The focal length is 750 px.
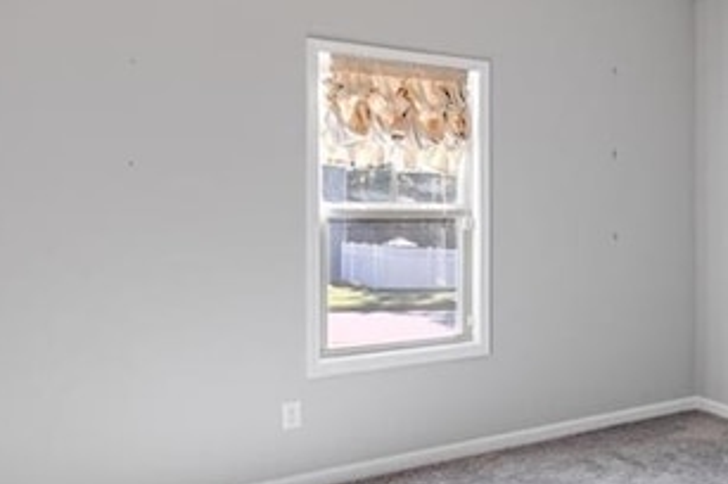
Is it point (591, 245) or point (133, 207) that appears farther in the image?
point (591, 245)

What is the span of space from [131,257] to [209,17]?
1010mm

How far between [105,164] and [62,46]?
46 cm

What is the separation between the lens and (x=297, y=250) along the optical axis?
3382mm

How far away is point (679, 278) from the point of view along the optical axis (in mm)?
4260

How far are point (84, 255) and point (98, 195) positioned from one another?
0.23 m

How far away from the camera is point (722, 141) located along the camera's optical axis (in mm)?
4098

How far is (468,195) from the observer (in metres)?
3.80

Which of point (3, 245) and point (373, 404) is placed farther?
point (373, 404)

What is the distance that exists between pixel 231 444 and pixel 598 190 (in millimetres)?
2272

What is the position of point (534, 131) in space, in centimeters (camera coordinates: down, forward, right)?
(-58, 385, 91)

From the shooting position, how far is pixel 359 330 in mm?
3609

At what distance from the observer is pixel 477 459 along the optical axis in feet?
12.1

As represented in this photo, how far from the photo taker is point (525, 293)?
388 cm

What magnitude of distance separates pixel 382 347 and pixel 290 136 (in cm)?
109

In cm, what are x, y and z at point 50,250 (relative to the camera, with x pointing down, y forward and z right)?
(3, 302, -112)

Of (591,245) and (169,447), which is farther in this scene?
(591,245)

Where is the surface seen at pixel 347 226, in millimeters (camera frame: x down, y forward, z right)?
(-73, 3557, -59)

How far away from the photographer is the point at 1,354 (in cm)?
297

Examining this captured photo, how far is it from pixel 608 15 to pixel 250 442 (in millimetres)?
2873

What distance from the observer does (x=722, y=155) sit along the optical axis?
4104mm
